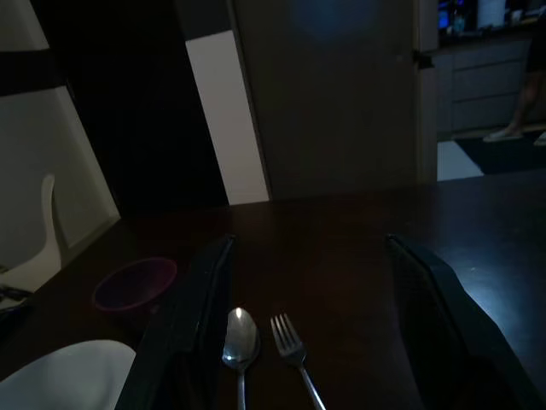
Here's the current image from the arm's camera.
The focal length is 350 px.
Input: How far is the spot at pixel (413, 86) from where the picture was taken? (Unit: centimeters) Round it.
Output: Maybe 96 centimeters.
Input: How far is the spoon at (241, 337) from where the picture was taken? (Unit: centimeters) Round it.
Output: Maybe 32 centimeters.
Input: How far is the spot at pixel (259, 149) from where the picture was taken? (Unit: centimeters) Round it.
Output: Maybe 107 centimeters.
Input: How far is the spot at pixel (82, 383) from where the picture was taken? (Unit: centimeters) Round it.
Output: Maybe 31 centimeters.
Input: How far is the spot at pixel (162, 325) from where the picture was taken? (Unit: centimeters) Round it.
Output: Maybe 7 centimeters.
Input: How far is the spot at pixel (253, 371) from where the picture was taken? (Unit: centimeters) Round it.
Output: Maybe 30 centimeters.
